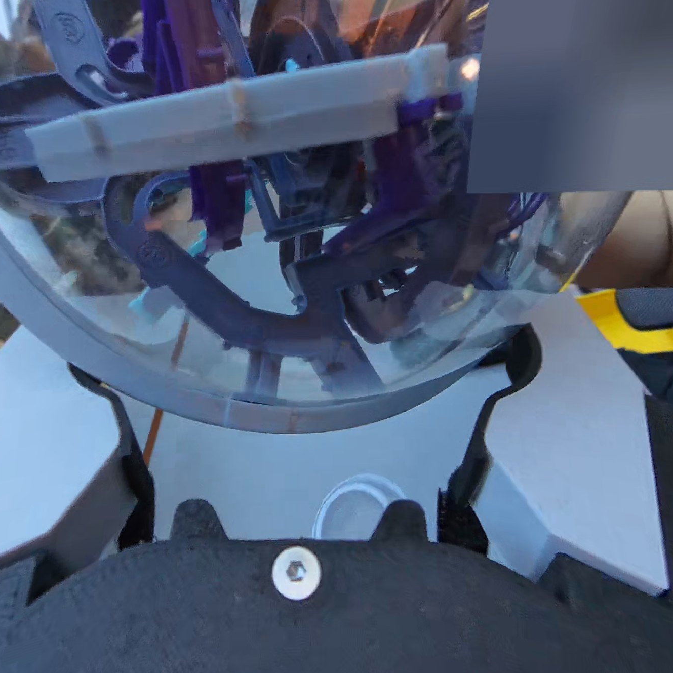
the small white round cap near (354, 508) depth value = 17 inches.
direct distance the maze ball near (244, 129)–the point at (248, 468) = 20 inches.
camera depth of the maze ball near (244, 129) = 2 inches.
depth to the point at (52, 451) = 3 inches.
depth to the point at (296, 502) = 19 inches.
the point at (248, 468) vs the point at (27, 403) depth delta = 18 inches.
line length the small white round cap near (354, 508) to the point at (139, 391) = 16 inches.
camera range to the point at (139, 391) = 3 inches.
